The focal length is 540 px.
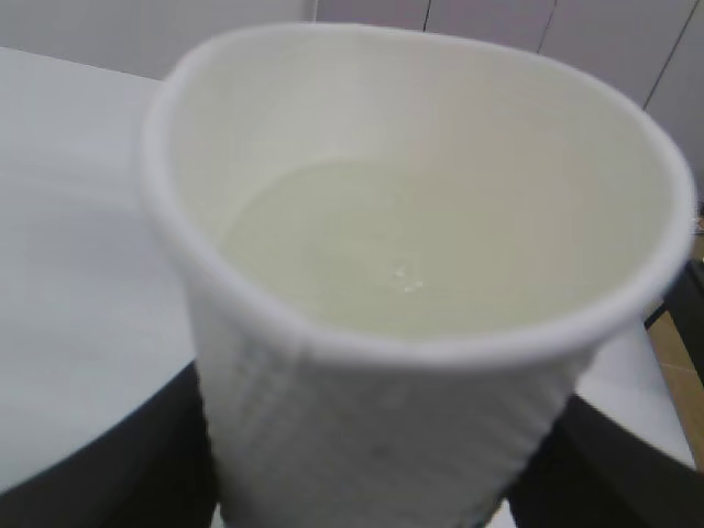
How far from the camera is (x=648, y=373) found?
0.974ft

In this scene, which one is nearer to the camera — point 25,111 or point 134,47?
point 25,111

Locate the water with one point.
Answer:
(385, 248)

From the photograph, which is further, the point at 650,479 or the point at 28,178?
the point at 28,178

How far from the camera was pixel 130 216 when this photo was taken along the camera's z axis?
0.329m

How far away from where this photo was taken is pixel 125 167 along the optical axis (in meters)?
0.368

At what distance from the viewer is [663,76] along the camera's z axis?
4.544 ft

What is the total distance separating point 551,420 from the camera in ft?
0.291

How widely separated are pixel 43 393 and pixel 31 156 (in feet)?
0.641

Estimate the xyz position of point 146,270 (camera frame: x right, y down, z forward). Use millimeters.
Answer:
(-112, 13, 296)

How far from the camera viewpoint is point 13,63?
457 mm

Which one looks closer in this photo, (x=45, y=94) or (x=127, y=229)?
(x=127, y=229)

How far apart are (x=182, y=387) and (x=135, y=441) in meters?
0.017

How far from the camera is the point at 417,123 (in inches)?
4.40

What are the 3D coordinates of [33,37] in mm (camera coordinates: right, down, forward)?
(-307, -201, 526)

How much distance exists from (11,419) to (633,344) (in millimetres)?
312

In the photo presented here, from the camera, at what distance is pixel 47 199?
1.075 feet

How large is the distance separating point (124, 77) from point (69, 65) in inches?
1.88
